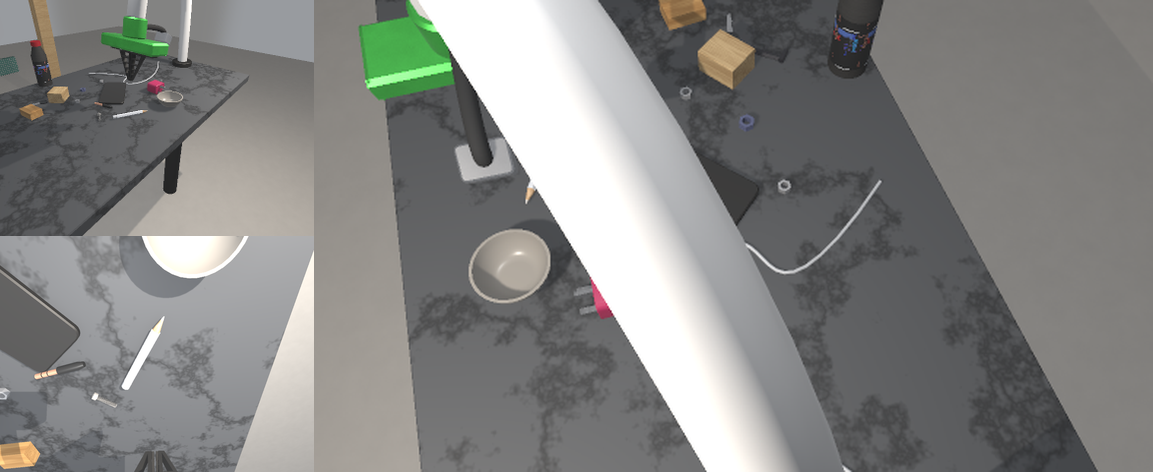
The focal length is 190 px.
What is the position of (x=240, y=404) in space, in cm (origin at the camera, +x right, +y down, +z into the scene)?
(11.9, 7.2, 26.9)

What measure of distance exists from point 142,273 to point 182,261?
0.125 ft

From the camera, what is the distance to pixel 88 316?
0.188 metres

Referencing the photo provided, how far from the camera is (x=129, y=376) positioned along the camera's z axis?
0.726ft

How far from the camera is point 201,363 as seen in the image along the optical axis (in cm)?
22.6

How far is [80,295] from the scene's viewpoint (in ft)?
0.581

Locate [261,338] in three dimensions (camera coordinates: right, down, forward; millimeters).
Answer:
(118, -17, 211)

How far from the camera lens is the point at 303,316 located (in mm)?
1121

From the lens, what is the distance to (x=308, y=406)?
5.132 ft

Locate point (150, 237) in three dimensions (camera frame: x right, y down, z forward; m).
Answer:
(-0.005, -0.086, 0.136)

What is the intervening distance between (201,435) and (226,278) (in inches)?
9.48

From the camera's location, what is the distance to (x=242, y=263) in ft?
0.549

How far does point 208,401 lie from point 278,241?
0.637 feet

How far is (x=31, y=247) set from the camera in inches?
6.06

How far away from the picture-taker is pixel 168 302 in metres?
0.184

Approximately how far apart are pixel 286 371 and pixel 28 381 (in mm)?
1563

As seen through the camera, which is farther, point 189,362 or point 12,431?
point 12,431

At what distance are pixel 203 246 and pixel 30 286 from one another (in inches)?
6.23

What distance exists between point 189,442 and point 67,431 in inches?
7.66
